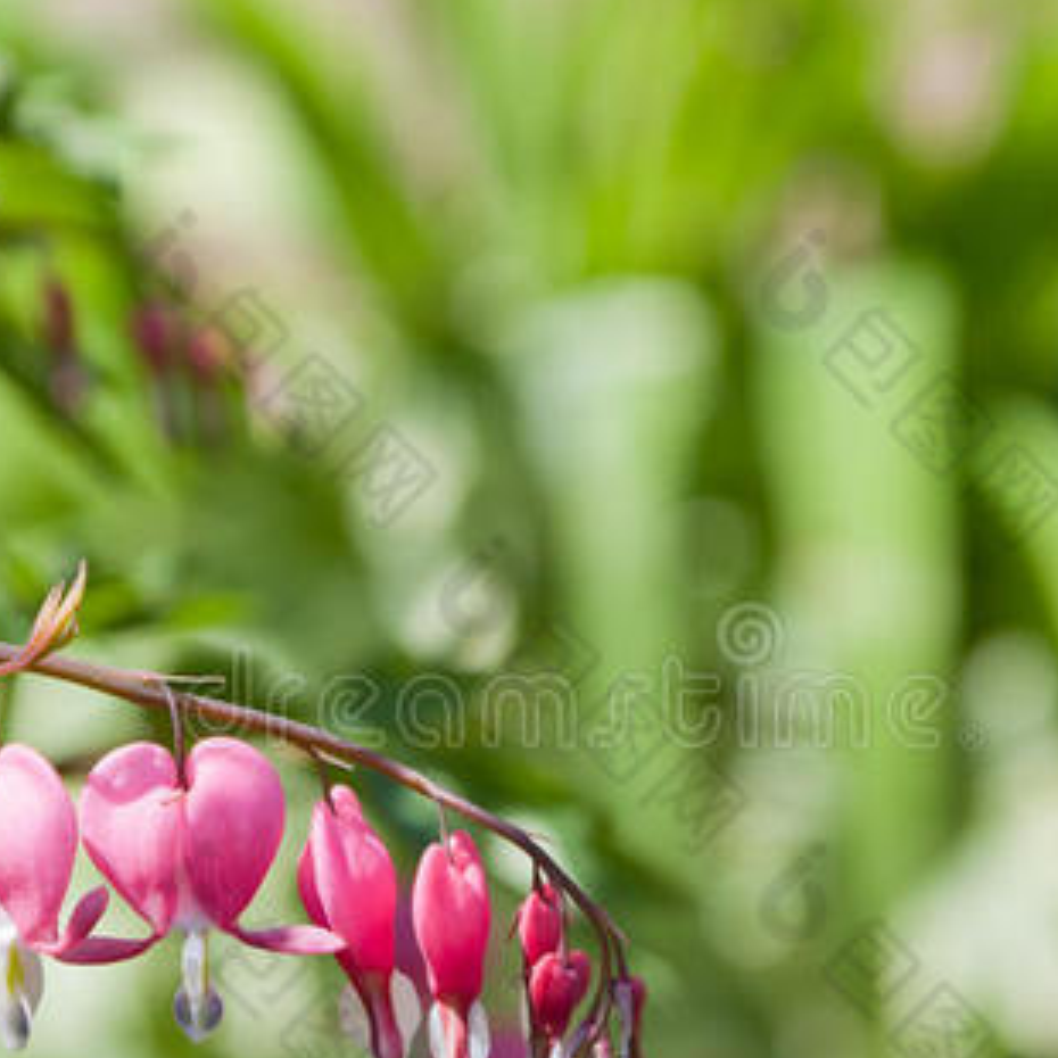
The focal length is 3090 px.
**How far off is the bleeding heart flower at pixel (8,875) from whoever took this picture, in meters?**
0.28

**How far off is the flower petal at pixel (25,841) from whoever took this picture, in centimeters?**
28

